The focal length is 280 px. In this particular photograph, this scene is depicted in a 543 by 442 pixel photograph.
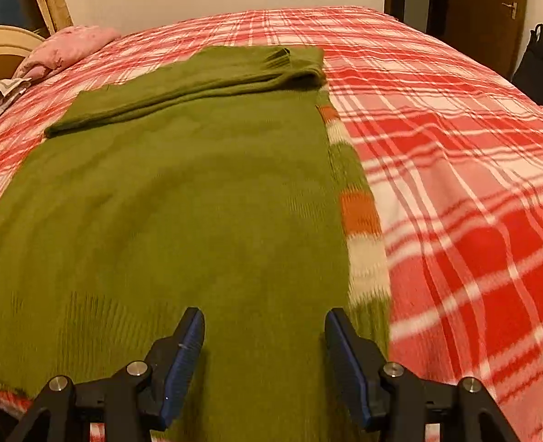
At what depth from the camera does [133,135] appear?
0.266 m

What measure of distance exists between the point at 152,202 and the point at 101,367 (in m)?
0.118

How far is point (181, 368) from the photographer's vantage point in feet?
0.258

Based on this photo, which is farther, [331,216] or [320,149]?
[320,149]

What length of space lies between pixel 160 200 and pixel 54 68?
1261 mm

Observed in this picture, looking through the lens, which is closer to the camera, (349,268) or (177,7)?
(349,268)

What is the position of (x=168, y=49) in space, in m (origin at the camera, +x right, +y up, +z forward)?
(-0.264, 0.453, 0.599)

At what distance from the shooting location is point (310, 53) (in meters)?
0.360

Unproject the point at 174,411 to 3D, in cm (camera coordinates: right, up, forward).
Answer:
(-2.8, -5.5, 6.4)

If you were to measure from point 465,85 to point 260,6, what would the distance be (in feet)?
6.562

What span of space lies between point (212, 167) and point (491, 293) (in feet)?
0.658

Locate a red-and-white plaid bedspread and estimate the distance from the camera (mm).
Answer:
(489, 200), 147 mm

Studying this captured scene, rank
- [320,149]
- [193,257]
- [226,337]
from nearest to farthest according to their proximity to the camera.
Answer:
[226,337] → [193,257] → [320,149]

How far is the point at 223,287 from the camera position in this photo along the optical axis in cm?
14.6

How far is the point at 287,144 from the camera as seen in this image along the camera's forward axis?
220 millimetres

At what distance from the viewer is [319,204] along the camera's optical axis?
6.80 inches

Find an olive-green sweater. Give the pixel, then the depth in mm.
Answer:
[178,204], 186 mm

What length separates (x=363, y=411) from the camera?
0.061 m

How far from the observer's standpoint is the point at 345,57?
0.424m
